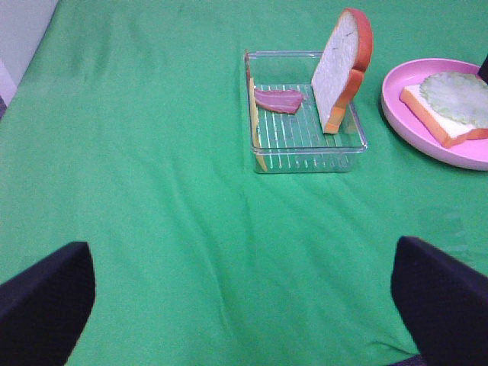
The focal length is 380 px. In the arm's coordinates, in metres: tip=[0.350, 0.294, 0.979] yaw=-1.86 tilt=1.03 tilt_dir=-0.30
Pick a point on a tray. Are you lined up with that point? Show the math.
Tray: at (295, 150)
Spot straight below the gripper: below the image
Gap right in the image ≈ 0.068 m
Gap up in the image ≈ 0.227 m
Image right, in the arm's axes = (cos(yaw), sin(yaw)) = (cos(-1.86), sin(-1.86)) = (-0.285, -0.958)
Image up, in the arm's axes = (-sin(yaw), cos(yaw)) = (0.958, -0.285)
Move = gap right × image right + gap up × image up = 0.068 × (-0.285, -0.958) + 0.227 × (0.958, -0.285) = (0.198, -0.130) m
Goal = tip + move = (0.350, 0.294) + (0.198, -0.130) = (0.548, 0.164) m
Length of the move = √(0.198² + (-0.130)²) = 0.237 m
Lined up (within 0.02 m)? 0.237 ≥ 0.02, so no
